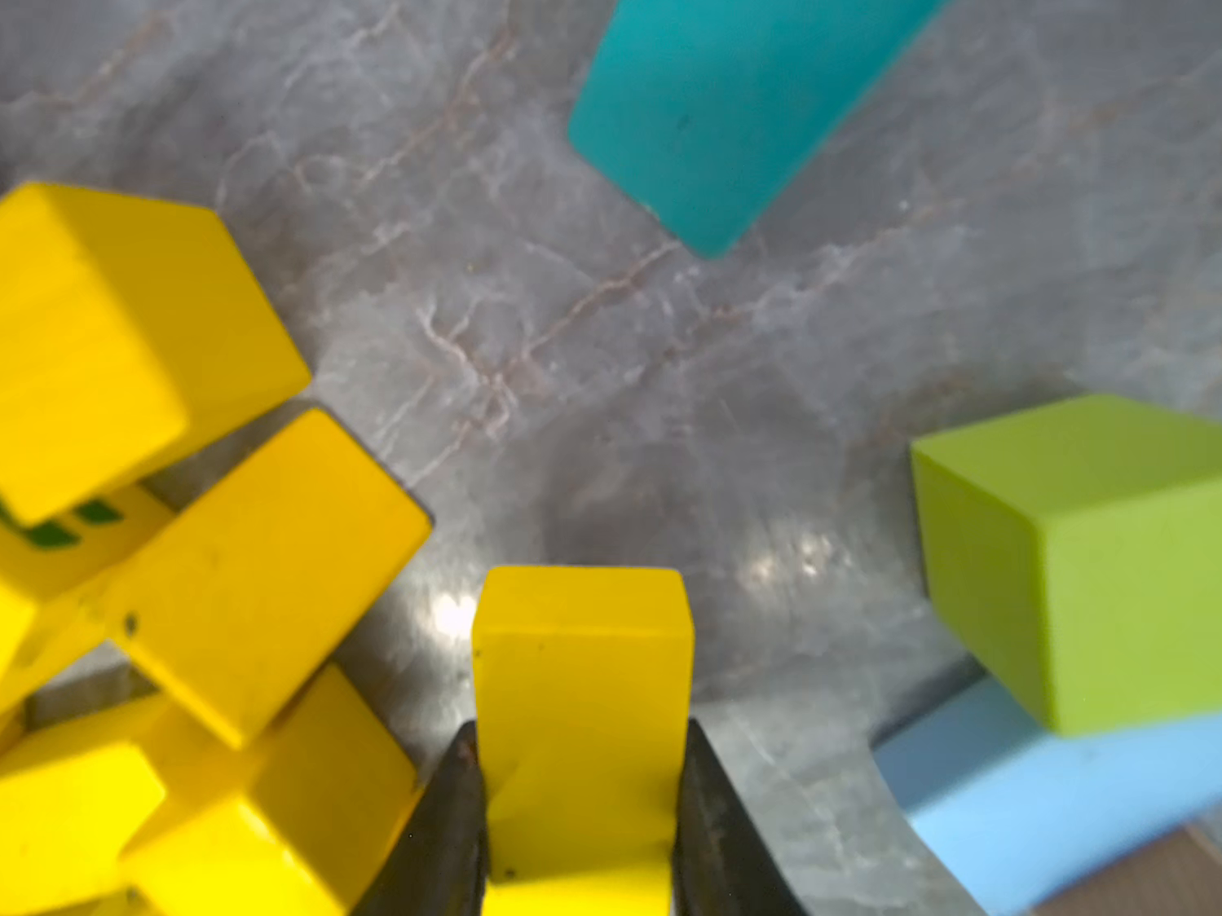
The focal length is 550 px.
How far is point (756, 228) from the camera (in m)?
0.084
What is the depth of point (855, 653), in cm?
10.2
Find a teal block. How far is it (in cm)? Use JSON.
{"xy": [733, 98], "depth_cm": 6.7}
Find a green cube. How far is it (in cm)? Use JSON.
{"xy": [1122, 564], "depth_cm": 6.3}
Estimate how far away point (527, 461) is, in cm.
9.6
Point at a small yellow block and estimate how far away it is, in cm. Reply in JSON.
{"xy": [580, 648], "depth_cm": 7.1}
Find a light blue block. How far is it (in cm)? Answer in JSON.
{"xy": [1071, 800], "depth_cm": 8.9}
